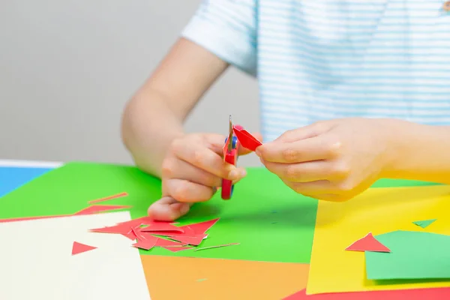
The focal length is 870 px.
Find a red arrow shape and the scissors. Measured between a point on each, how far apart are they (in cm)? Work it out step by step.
Red arrow shape: pixel (367, 244), depth ≈ 80.4 cm
Scissors: pixel (229, 159), depth ≈ 88.1 cm
Offset across the image ≈ 14.9 cm
Depth offset = 88.1 - 80.4 = 7.7 cm
Straight-line distance = sqrt(offset across the image^2 + depth offset^2) = sqrt(14.9^2 + 7.7^2) = 16.8 cm
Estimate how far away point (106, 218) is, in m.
0.92
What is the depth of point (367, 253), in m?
0.78
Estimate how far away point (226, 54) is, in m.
1.23
